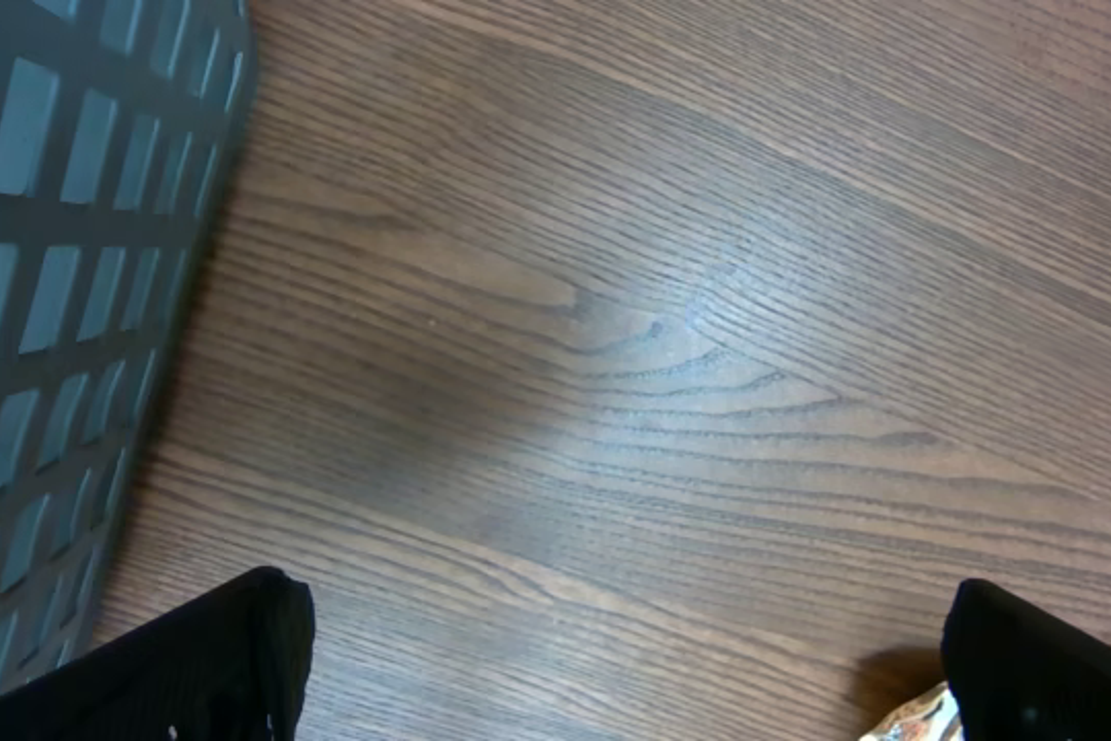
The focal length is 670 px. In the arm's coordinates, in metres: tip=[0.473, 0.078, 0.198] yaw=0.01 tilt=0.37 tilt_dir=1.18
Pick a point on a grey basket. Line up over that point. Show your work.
Grey basket: pixel (105, 81)
Going straight down, the gripper lands at: (550, 396)
Offset right in the image ≈ -0.105 m
Offset up in the image ≈ 0.091 m
Image right, in the arm's axes = (cos(yaw), sin(yaw)) = (cos(0.01), sin(0.01)) = (1.000, 0.010)
Image up, in the arm's axes = (-sin(yaw), cos(yaw)) = (-0.010, 1.000)
Move = offset right × image right + offset up × image up = -0.105 × (1.000, 0.010) + 0.091 × (-0.010, 1.000) = (-0.106, 0.090) m
Goal = tip + move = (0.473, 0.078) + (-0.106, 0.090) = (0.367, 0.168) m
Distance to move = √((-0.106)² + 0.090²) = 0.139 m
Lined up to begin with (within 0.02 m)? 0.139 ≥ 0.02, so no
